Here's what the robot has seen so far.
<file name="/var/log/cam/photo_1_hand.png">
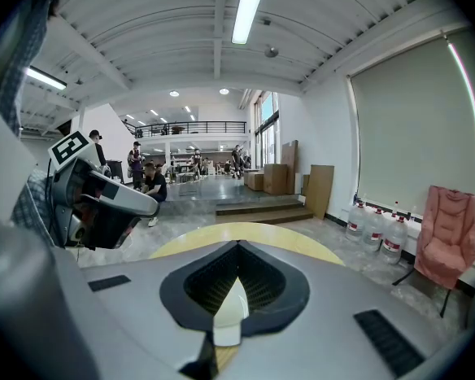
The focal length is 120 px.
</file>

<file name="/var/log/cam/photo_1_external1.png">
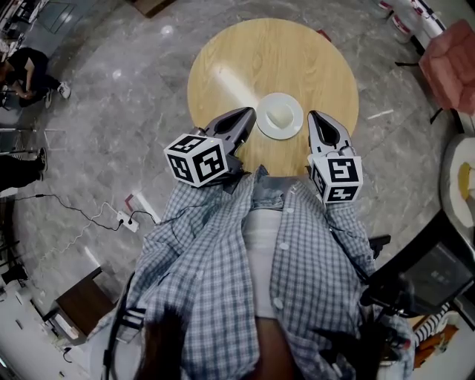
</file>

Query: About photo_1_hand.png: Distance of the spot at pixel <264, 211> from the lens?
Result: 2.26 m
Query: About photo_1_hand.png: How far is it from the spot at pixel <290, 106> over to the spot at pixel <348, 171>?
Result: 2.25 m
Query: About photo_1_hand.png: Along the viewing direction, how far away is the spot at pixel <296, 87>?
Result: 2.03 m
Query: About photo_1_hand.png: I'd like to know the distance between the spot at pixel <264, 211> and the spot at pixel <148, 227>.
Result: 2.11 m
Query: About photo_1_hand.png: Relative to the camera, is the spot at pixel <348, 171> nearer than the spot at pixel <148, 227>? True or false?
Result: true
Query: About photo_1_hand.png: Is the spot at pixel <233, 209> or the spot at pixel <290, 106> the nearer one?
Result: the spot at pixel <233, 209>
